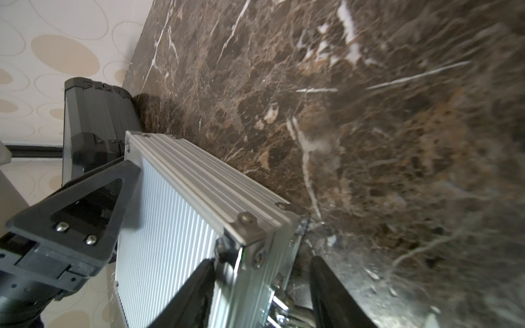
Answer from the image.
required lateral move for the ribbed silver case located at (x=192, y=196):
left
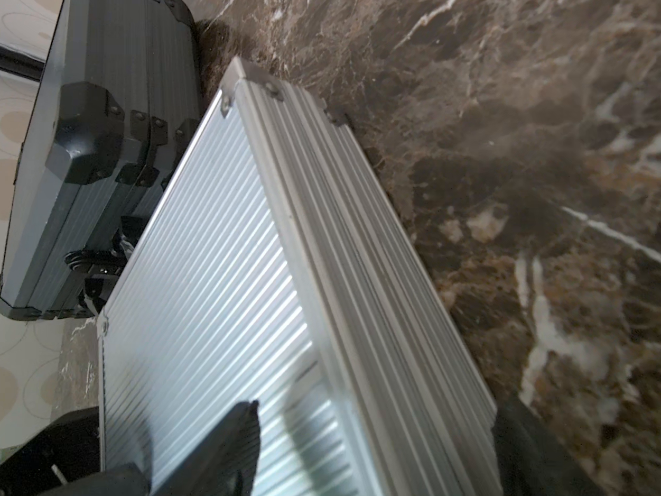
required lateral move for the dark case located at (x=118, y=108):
left
